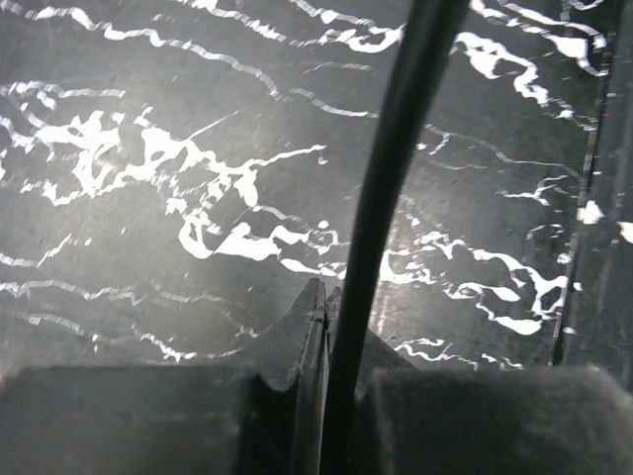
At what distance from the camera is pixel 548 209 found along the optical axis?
0.247m

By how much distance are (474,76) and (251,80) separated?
0.434ft

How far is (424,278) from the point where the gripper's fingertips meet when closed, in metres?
0.102

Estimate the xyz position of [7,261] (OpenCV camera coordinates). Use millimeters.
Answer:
(-152, 12, 214)

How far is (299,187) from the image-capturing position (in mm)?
234

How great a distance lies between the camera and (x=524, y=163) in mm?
250

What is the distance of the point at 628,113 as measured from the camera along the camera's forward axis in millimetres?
264

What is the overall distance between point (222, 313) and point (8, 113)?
15.1 centimetres

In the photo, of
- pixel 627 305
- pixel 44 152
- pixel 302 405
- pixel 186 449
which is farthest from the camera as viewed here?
pixel 627 305

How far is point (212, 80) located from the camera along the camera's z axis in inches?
9.35

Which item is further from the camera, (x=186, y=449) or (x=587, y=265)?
(x=587, y=265)

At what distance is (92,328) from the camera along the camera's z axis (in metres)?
0.214

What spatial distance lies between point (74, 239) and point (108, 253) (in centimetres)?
1.8

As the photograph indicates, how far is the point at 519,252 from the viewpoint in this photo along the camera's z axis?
242 millimetres

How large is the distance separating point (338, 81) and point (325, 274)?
0.362 ft

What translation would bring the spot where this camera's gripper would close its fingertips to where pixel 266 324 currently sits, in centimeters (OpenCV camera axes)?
(-2.9, 2.6, 7.3)

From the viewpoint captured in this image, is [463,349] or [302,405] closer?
[302,405]

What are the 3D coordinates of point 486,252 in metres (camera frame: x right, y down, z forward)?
(0.097, 0.009, 0.240)

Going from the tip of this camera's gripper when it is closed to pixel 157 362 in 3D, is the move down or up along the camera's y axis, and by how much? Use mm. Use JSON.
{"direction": "down", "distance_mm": 43}

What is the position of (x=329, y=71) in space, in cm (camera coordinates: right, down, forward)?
(0.8, -9.5, 24.5)

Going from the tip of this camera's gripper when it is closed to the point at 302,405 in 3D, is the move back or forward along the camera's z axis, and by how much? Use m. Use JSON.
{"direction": "back", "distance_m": 0.081}

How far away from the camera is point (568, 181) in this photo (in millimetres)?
251

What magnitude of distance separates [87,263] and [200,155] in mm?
79

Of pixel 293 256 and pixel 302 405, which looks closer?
pixel 302 405

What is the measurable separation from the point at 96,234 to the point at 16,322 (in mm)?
56

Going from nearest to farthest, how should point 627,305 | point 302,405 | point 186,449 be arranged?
point 186,449, point 302,405, point 627,305

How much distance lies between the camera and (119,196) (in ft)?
0.735
